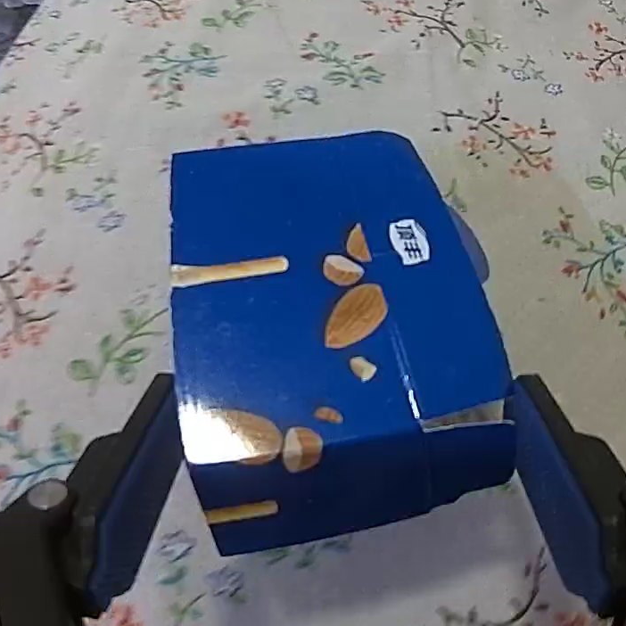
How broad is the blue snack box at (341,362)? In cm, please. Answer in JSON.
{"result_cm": 6.9}

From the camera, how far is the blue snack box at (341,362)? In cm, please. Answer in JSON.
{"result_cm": 11.1}

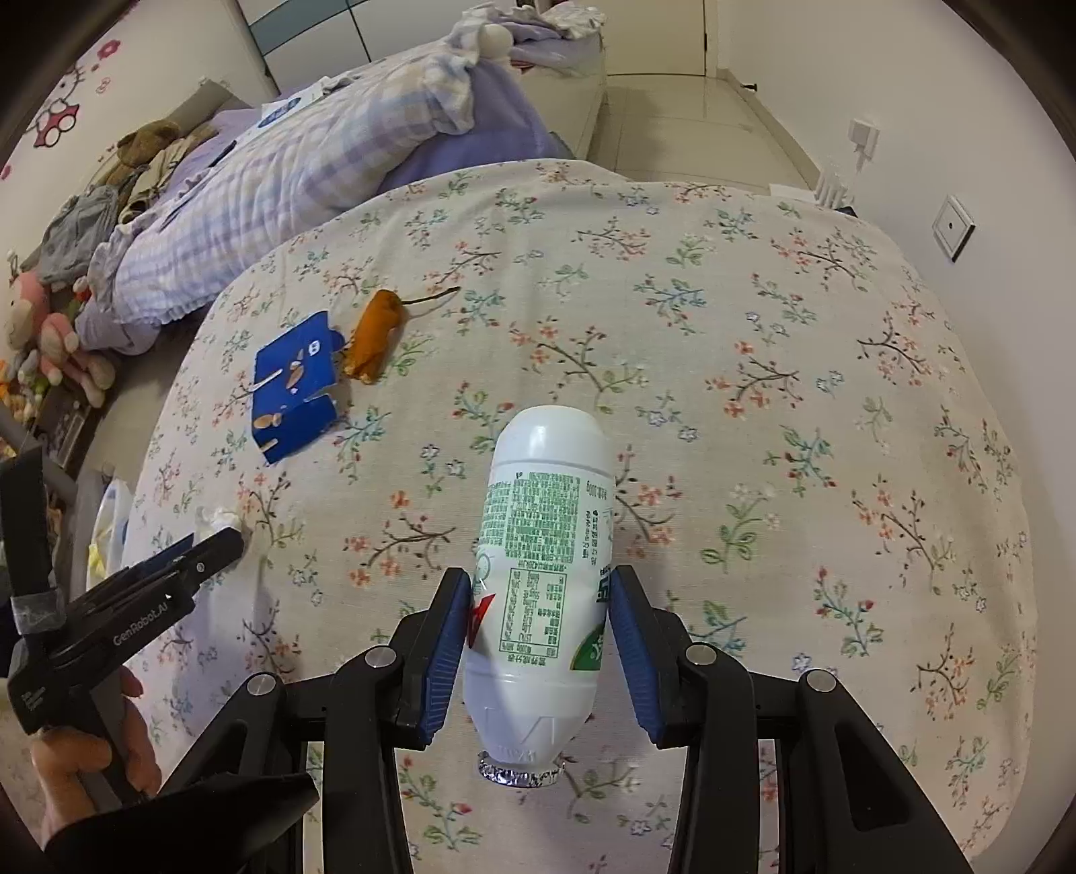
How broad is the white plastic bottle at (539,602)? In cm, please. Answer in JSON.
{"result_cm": 3.7}

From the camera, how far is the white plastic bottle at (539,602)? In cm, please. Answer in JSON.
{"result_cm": 10.6}

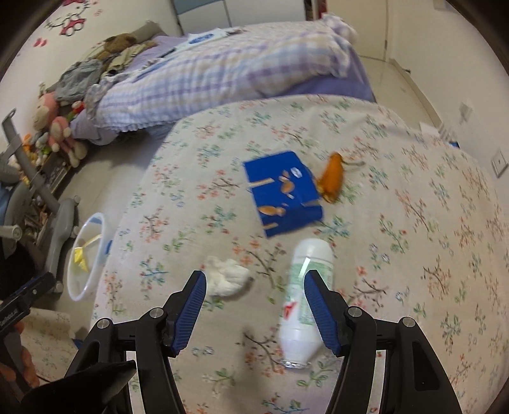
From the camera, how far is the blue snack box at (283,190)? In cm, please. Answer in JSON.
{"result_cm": 21.2}

